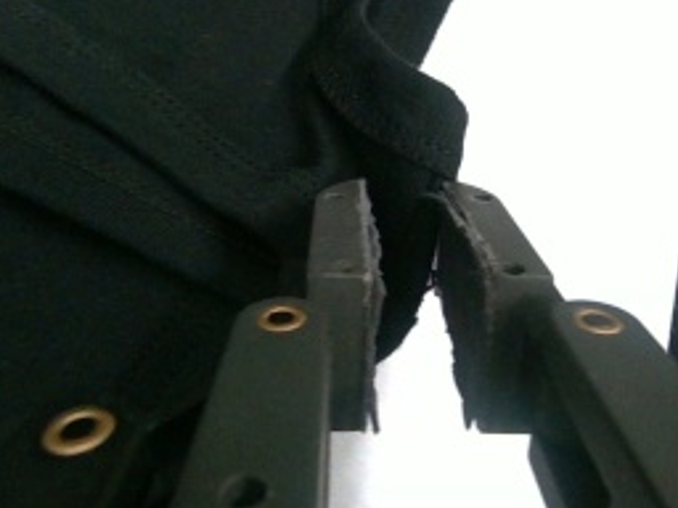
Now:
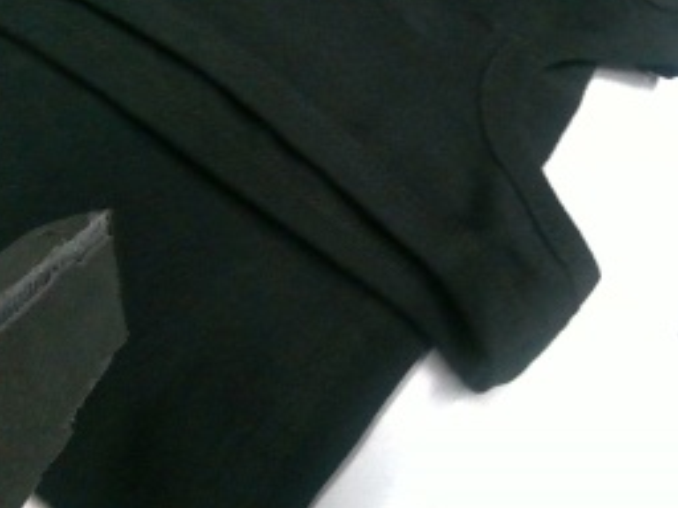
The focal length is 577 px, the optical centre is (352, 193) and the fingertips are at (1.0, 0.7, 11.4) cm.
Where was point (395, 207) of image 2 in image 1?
[216, 169]
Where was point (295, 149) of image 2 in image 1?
[69, 106]
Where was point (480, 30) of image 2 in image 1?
out of view
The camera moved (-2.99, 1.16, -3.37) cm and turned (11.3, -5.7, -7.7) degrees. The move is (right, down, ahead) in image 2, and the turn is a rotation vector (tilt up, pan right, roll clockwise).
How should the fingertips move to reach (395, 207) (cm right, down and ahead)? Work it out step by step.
Same point in image 1: (216, 169)
Lens distortion: small
Without the rotation = (216, 169) rotated by (-11.3, 5.7, 7.7) degrees = (271, 269)
Shift in x = 271 - 395 = -124 px
Pixels from centre = 271 - 352 = -81 px
Depth = (focal length × move right - pixels from centre × move ahead) / shift = (577 × (-2.99) - (-81) × (-3.37)) / (-124) = (-1725.23 - 272.97) / (-124) = -1998.2 / (-124) = 16.1 cm
Right of the camera = (x - centre x) × depth / focal length = (395 - 352) × 16.1 / 577 = 1.2 cm
Down from the camera = (y - centre y) × depth / focal length = (207 - 193) × 16.1 / 577 = 0.4 cm
Offset = (right, down, depth) - fingertips = (1.2, 0.4, 16.1) - (1.0, 0.7, 11.4) = (0.2, -0.3, 4.7) cm
Between the fingers? no
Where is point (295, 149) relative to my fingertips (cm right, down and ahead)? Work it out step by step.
Same point in image 1: (69, 106)
Lens distortion: small
Without the rotation = (69, 106) rotated by (-11.3, 5.7, 7.7) degrees = (147, 190)
Shift in x = 147 - 295 = -148 px
Pixels from centre = 147 - 352 = -205 px
Depth = (focal length × move right - pixels from centre × move ahead) / shift = (577 × (-2.99) - (-205) × (-3.37)) / (-148) = (-1725.23 - 690.85) / (-148) = -2416.08 / (-148) = 16.3 cm
Right of the camera = (x - centre x) × depth / focal length = (295 - 352) × 16.3 / 577 = -1.6 cm
Down from the camera = (y - centre y) × depth / focal length = (149 - 193) × 16.3 / 577 = -1.2 cm
Offset = (right, down, depth) - fingertips = (-1.6, -1.2, 16.3) - (1.0, 0.7, 11.4) = (-2.6, -1.9, 4.9) cm
Between the fingers? no
